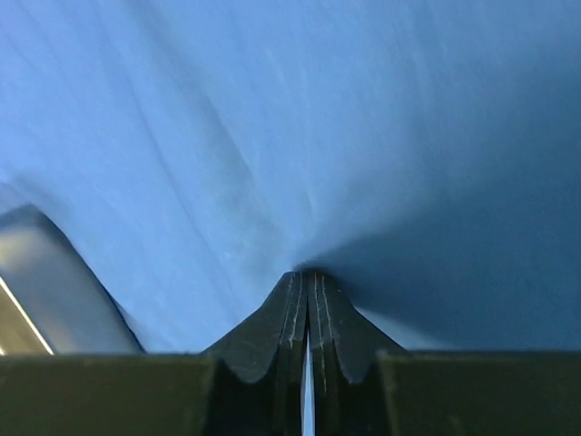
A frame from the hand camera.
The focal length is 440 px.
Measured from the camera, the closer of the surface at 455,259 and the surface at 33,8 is the surface at 455,259.
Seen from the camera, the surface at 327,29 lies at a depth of 9.6 cm.
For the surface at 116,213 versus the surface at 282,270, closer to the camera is the surface at 282,270.
